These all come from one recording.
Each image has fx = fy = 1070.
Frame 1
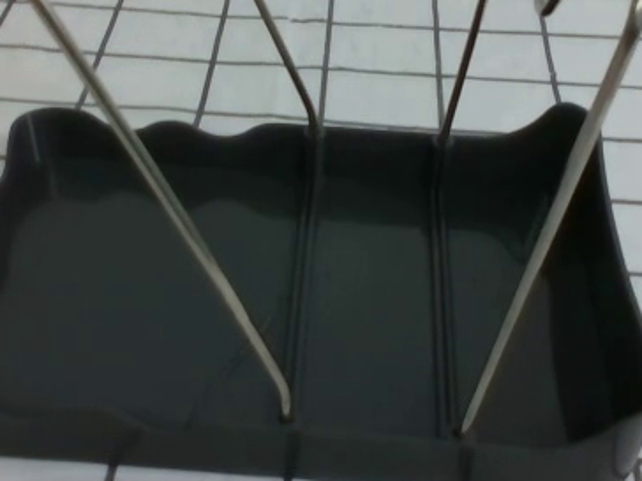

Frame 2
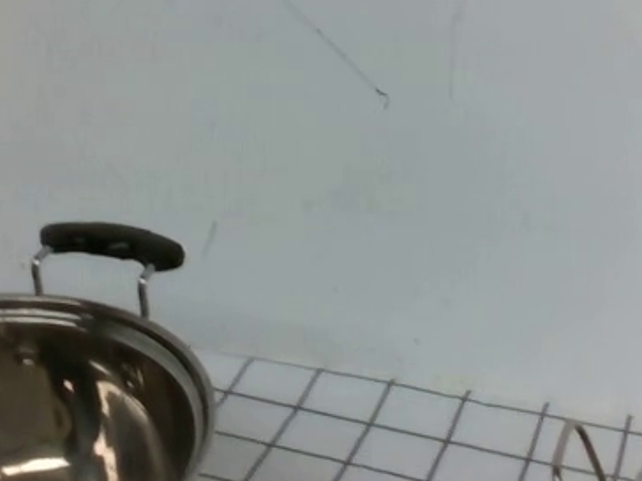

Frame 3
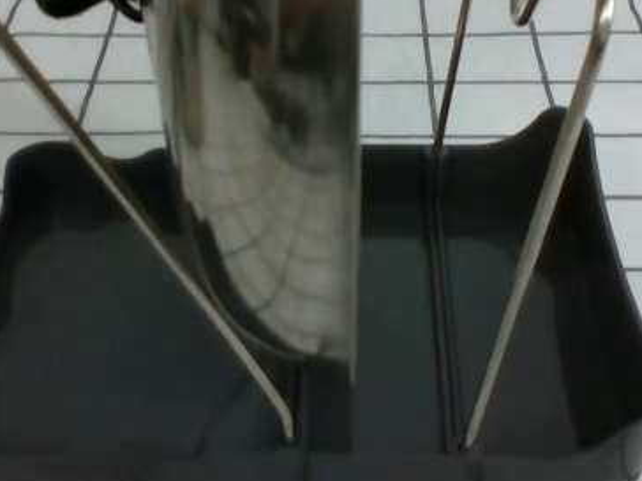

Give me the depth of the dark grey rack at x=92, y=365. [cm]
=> Roughly 34.7 centimetres.
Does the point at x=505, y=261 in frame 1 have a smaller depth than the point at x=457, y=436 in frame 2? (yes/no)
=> Yes.
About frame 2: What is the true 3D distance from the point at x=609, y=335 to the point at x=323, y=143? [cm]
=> Roughly 19.5 centimetres.
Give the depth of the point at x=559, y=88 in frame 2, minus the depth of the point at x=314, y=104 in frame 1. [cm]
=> 9.4 centimetres.
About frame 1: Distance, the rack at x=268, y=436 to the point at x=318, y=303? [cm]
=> Roughly 7.8 centimetres.
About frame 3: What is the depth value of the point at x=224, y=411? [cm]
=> Roughly 33.5 centimetres.
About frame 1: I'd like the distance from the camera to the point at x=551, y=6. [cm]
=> Roughly 52.1 centimetres.
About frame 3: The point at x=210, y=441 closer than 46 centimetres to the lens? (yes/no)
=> Yes.
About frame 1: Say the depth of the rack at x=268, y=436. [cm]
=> Roughly 29.3 centimetres.
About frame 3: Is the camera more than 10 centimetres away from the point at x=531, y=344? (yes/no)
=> Yes.
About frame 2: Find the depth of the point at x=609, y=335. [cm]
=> Roughly 61.0 centimetres.
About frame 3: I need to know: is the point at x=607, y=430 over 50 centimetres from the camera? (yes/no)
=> No.
